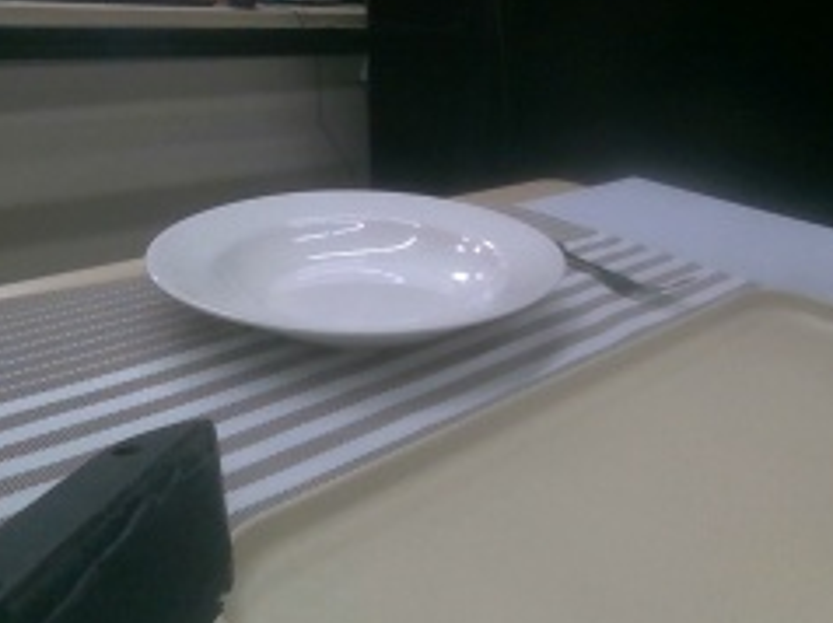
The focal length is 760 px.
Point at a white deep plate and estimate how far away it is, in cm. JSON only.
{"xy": [344, 267], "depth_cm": 44.8}
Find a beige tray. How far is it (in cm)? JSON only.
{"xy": [603, 617], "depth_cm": 22.8}
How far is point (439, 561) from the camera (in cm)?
24.4
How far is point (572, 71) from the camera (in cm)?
128.4
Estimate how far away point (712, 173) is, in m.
1.019
